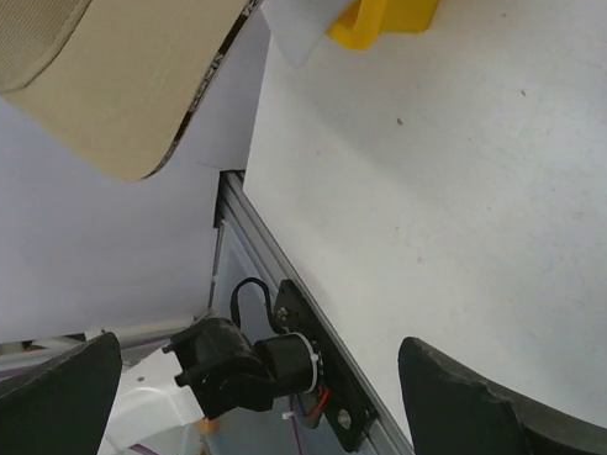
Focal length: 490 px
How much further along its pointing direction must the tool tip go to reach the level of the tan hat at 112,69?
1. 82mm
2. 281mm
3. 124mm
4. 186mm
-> 3. 124mm
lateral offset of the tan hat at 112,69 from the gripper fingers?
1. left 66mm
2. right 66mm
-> 1. left 66mm
